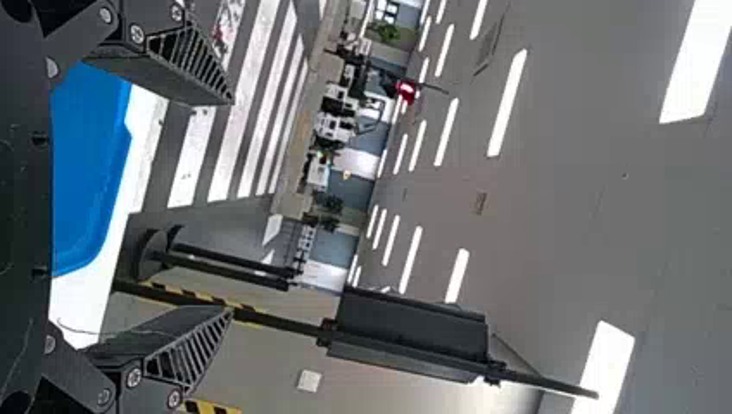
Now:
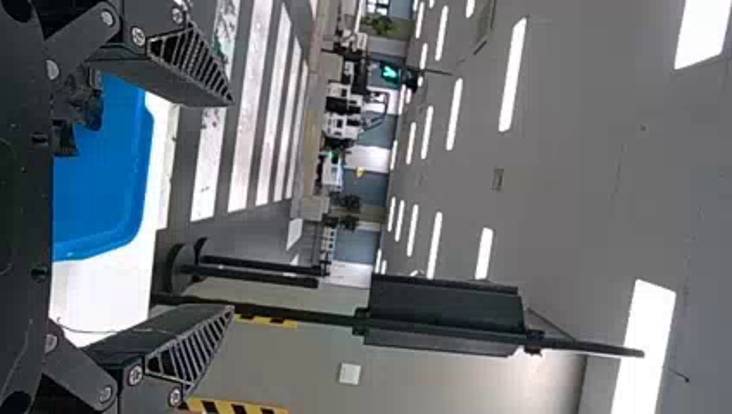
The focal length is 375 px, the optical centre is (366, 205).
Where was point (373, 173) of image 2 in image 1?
[360, 178]
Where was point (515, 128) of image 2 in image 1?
[503, 155]
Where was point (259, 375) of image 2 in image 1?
[217, 372]
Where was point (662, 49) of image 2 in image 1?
[649, 101]
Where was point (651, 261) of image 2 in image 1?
[616, 305]
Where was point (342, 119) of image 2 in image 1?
[335, 121]
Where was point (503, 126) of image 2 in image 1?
[491, 152]
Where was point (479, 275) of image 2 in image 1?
[449, 295]
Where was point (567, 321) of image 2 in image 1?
[529, 352]
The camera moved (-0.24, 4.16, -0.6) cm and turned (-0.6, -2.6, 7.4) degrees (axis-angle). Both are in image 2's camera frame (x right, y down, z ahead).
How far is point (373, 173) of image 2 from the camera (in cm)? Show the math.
Match in image 1: (360, 178)
Lens distortion: small
With the camera's turn undone = (360, 178) rotated by (0.6, 2.6, -7.4) degrees = (373, 174)
Disparity in y = 174 − 173 = 1 px, too small to triangulate
Depth ≈ 1183.9 cm
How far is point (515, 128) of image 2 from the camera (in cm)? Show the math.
Match in image 1: (503, 155)
Lens distortion: small
With the camera's turn undone = (503, 155) rotated by (0.6, 2.6, -7.4) degrees = (515, 131)
Disparity in y = 131 − 128 = 3 px, too small to triangulate
Depth ≈ 398.0 cm
